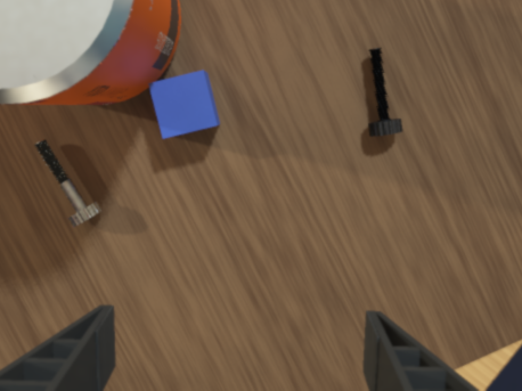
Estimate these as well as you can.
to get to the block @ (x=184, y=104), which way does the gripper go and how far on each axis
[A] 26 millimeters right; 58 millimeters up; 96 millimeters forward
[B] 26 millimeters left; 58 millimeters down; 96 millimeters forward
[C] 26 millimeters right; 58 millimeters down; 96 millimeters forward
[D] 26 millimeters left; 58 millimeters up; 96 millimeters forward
D

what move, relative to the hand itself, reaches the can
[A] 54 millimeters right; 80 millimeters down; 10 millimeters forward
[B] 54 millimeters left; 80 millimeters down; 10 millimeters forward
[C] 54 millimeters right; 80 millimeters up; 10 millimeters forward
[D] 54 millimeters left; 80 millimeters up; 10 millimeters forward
D

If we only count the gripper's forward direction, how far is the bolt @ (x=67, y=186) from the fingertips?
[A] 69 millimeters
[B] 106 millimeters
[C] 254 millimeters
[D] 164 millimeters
B

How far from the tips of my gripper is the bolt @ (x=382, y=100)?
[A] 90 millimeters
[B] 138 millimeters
B

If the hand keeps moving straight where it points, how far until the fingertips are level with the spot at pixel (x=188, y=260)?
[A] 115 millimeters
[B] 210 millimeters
A

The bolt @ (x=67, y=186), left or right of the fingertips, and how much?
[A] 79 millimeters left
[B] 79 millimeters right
A

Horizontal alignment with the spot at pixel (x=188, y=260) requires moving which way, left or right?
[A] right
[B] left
B

